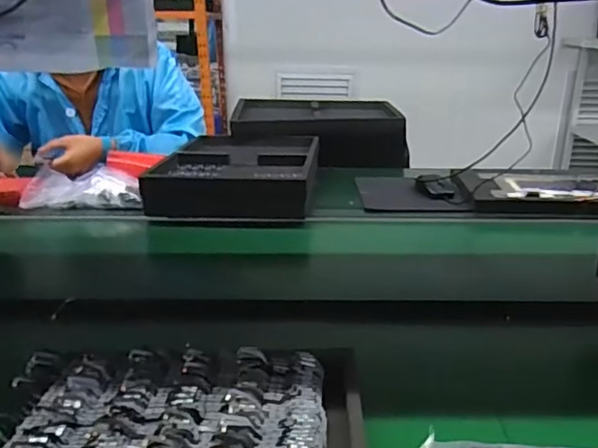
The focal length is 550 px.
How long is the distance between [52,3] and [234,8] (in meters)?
1.86

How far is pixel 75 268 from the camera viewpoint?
3.621ft

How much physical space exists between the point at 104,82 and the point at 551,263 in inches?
43.55

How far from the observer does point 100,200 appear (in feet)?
3.46

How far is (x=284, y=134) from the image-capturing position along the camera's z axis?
52.10 inches

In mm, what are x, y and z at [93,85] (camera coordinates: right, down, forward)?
(-508, -344, 1412)

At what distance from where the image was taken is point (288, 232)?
3.410ft

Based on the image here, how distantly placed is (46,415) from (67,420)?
1.9 cm

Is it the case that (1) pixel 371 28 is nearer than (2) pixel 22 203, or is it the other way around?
(2) pixel 22 203

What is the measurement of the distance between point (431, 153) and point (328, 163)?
1.44 meters

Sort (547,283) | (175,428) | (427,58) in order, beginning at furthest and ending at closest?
(427,58) > (547,283) > (175,428)

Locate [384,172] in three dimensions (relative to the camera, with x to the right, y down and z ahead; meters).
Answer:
(0.215, -0.128, 1.376)

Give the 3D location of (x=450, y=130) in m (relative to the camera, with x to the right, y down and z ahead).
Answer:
(0.706, -0.436, 2.548)

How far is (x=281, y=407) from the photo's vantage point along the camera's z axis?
48.3 centimetres

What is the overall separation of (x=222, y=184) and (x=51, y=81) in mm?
676

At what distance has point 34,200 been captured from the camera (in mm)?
1043

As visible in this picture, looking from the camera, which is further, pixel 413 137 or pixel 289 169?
pixel 413 137

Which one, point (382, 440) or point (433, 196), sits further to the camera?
point (433, 196)

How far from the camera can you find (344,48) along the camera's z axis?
2.70 m

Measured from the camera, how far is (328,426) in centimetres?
47.8

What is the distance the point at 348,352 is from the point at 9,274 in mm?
797

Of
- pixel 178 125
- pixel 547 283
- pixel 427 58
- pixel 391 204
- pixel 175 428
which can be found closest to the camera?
pixel 175 428

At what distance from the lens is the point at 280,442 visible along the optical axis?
43.7cm
